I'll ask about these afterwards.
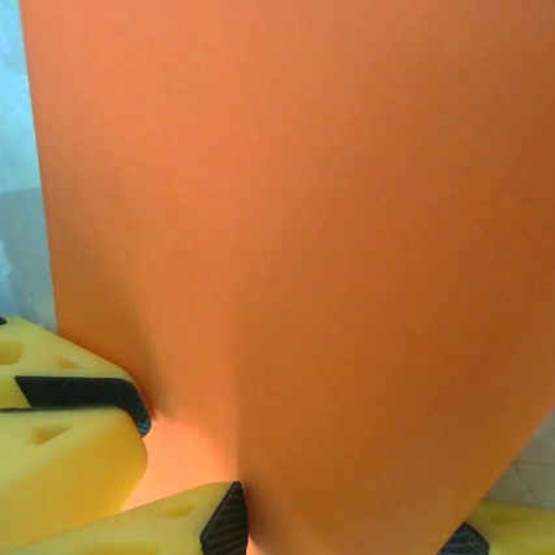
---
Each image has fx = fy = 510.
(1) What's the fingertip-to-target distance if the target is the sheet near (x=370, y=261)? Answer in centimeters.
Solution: 5.2
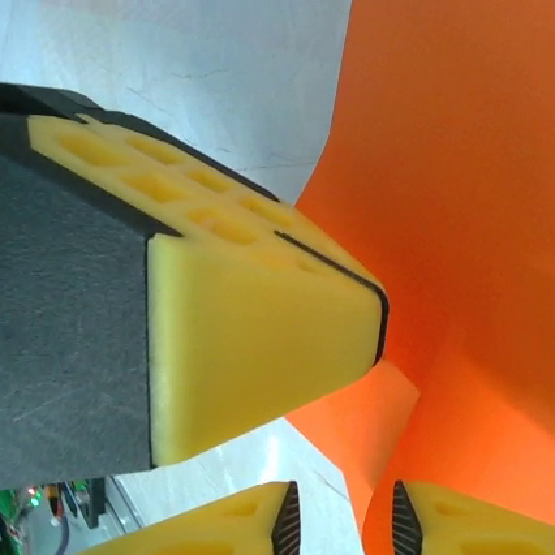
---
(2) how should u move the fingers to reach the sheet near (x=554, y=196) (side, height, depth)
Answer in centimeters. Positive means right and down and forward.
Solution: (3.9, -5.0, 2.9)
